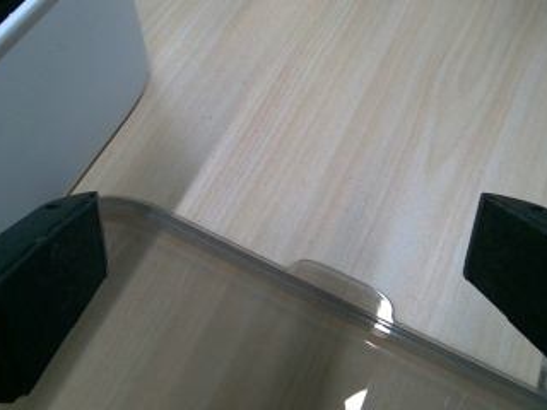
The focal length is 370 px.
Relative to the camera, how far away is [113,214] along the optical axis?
6.06 inches

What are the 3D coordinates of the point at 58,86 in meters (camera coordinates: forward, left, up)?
(0.119, 0.071, 0.039)

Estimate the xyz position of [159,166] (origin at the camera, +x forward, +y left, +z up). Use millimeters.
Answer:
(165, 51, 17)

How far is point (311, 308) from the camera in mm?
147

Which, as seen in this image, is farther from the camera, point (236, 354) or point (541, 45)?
point (541, 45)

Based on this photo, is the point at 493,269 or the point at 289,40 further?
the point at 289,40

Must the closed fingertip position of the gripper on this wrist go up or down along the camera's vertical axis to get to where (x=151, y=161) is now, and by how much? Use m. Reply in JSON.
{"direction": "up", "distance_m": 0.022}

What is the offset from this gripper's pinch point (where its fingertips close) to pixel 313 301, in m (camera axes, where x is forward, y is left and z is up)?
(0.036, -0.010, -0.036)

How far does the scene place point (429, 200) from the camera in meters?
0.17

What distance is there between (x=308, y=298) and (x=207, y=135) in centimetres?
8.6

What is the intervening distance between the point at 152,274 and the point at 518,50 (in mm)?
217

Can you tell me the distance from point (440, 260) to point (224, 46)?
145 mm

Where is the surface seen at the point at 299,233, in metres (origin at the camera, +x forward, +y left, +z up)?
(0.158, -0.011, -0.012)

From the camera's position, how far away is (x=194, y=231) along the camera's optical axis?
0.15 metres

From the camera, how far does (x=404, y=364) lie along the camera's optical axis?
0.464ft

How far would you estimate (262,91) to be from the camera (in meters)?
0.18

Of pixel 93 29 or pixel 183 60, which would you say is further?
pixel 183 60

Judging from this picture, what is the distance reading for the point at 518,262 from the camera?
77 mm

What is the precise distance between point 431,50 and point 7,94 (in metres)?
0.19

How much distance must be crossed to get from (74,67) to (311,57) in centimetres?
11.5

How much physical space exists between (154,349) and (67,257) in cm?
8.0

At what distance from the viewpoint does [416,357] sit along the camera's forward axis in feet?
0.47

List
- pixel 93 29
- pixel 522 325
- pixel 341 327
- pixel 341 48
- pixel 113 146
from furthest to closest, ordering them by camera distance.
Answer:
pixel 341 48
pixel 113 146
pixel 341 327
pixel 93 29
pixel 522 325

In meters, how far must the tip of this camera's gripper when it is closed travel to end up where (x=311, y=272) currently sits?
0.05

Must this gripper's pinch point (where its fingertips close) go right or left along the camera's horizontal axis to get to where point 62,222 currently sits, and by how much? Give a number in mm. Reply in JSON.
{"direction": "left", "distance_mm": 48}

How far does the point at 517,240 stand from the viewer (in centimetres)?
7.7

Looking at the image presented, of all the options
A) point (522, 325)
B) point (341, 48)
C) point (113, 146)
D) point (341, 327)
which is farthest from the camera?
point (341, 48)
